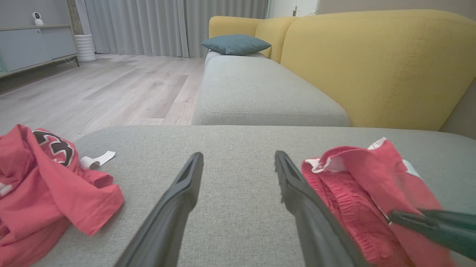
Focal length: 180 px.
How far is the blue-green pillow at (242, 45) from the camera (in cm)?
171.1
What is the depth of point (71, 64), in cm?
243.1
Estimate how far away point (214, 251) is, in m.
0.18
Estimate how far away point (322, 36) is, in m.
0.92
